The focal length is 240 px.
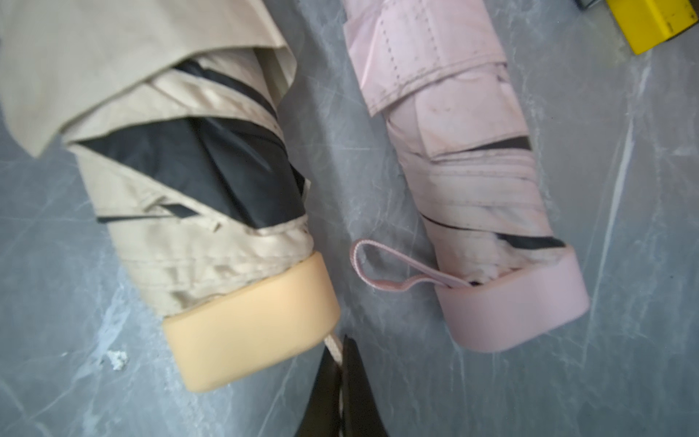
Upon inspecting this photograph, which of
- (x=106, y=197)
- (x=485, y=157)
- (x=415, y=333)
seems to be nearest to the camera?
(x=106, y=197)

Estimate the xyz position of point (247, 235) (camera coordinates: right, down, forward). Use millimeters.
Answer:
(-25, 5, 63)

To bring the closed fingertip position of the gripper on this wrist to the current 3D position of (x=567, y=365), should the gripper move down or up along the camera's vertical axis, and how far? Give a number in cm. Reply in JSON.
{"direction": "down", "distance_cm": 1.8}

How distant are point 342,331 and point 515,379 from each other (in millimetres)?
86

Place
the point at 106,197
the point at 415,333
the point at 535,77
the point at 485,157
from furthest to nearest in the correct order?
1. the point at 535,77
2. the point at 415,333
3. the point at 485,157
4. the point at 106,197

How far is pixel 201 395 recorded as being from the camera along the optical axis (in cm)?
9.4

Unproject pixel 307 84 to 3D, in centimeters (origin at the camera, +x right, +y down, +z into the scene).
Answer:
(-1.6, -5.6, 11.3)

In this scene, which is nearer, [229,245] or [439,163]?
[229,245]

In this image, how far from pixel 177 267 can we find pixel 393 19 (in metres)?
0.096

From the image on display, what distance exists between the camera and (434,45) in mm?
80

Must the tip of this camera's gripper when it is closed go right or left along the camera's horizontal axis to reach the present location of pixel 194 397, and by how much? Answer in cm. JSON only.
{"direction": "left", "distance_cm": 5.8}

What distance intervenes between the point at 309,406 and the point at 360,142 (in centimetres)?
9.5

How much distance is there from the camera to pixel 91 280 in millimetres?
92

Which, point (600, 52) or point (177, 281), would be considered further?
point (600, 52)

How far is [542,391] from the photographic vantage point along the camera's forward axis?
0.117 m

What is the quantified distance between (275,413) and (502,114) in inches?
5.25

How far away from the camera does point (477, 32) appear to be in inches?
3.27

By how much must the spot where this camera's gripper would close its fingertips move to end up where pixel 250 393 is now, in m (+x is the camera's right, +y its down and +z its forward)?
(-0.037, 0.015, 0.002)

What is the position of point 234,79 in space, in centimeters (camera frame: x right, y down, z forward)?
(-3.0, -3.5, 6.8)

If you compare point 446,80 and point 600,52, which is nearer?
point 446,80

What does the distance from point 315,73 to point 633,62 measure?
192mm

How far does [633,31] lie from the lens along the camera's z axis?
0.470 feet

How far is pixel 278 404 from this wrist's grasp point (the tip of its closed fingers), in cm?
3.3

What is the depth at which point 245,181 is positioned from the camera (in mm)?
65

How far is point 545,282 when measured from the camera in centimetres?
8.7

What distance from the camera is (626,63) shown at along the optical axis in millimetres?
146

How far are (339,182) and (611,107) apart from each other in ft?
0.540
